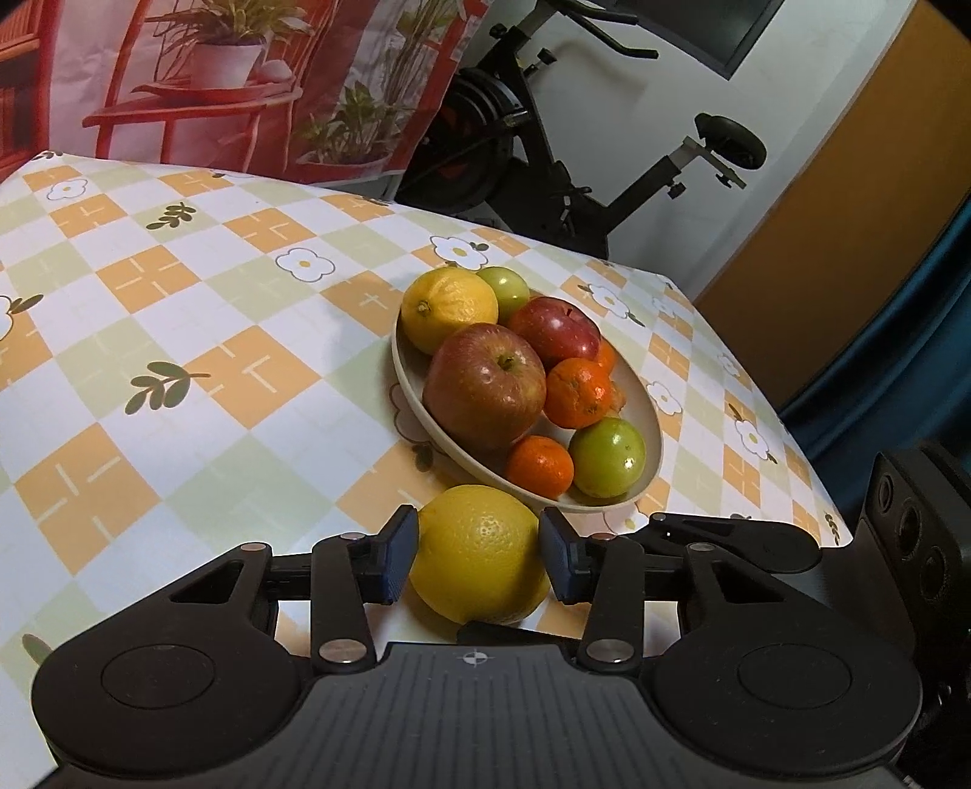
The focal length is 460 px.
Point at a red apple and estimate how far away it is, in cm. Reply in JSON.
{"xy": [487, 379], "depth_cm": 20.7}
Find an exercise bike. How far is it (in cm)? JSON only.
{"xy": [463, 165], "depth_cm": 124.1}
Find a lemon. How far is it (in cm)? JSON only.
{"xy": [477, 565], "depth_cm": 14.3}
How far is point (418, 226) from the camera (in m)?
0.407
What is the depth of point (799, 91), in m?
0.853
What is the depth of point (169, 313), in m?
0.216
